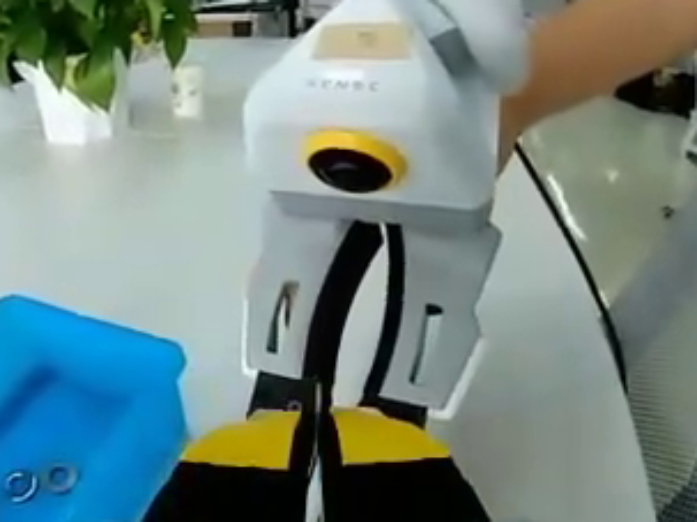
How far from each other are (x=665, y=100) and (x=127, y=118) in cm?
527.9

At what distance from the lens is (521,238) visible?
423 mm

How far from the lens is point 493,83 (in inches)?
5.00

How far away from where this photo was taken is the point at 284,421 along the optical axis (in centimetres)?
11.0

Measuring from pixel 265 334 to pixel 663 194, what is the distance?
10.370ft

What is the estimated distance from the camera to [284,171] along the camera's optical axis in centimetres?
13.8

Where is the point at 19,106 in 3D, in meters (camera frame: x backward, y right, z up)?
(-0.795, -0.674, 0.297)

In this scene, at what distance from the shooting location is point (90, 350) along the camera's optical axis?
0.744ft

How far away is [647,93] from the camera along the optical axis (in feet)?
13.751

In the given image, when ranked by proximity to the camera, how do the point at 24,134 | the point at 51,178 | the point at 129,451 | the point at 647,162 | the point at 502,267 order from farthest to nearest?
1. the point at 647,162
2. the point at 24,134
3. the point at 51,178
4. the point at 502,267
5. the point at 129,451

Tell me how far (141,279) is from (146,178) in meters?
0.202

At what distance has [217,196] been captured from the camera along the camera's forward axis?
0.470 metres

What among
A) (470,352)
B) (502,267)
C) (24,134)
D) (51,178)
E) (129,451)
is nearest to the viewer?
(470,352)

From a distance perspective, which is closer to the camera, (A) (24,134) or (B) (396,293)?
(B) (396,293)

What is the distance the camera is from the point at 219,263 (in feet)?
1.209

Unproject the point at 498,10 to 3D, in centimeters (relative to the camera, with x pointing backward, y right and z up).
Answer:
(-11.2, 4.1, 6.4)

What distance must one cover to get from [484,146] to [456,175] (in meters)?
0.013

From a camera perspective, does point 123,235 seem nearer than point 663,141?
Yes

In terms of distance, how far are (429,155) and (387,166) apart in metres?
0.011

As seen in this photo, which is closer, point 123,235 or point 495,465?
point 495,465

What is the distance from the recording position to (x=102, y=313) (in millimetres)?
304

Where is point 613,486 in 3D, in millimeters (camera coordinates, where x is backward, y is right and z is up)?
(-204, 136, -120)

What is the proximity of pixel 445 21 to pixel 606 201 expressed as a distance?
275.3cm
